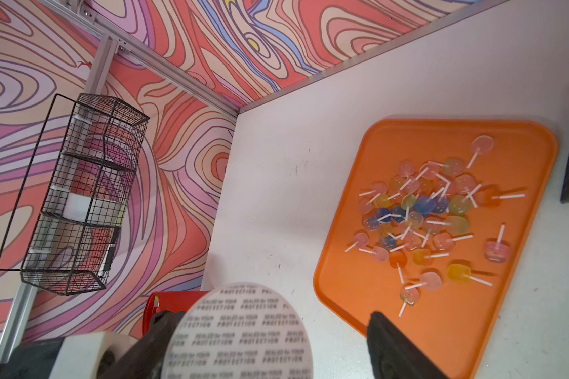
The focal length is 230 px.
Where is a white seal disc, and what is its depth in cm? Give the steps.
Position in the image: (239, 340)
Edge pixels: (170, 340), (309, 340)
Apparent size = 309 - 170 = 139 px
Real size ≈ 5.1 cm
Distance = focal length * real size / apparent size = 230 * 5.1 / 139 = 8.4 cm
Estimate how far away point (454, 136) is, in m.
0.311
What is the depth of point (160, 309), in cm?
50.2
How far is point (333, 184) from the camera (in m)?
0.435
